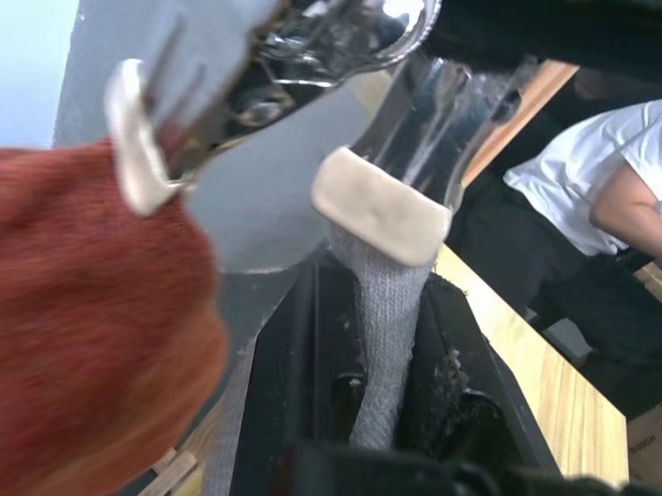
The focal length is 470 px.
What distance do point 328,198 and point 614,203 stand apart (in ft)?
3.31

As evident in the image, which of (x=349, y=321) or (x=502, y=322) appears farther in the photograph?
(x=502, y=322)

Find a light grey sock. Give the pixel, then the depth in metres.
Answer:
[387, 320], 0.073 metres

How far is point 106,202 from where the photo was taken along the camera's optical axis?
8.2 centimetres

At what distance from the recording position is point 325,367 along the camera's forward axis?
0.201 feet

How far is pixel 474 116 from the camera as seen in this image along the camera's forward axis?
66 mm

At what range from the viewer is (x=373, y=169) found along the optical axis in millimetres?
69

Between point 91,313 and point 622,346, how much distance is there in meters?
1.05

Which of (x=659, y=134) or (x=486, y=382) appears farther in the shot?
(x=659, y=134)

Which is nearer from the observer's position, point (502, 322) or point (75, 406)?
point (75, 406)

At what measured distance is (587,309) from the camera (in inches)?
37.32

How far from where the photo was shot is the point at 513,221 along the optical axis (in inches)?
38.06

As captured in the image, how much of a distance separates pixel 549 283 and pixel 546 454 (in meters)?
1.01

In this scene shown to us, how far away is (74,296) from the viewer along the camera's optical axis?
0.08m

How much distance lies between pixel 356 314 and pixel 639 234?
1.00 m

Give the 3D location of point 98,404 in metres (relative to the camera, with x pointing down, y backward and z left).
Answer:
(0.030, -0.088, 0.045)

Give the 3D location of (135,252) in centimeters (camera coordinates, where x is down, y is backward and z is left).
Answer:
(0.1, -8.2, 3.4)

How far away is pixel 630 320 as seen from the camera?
36.64 inches

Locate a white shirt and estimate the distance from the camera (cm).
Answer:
[581,161], 95.1 cm
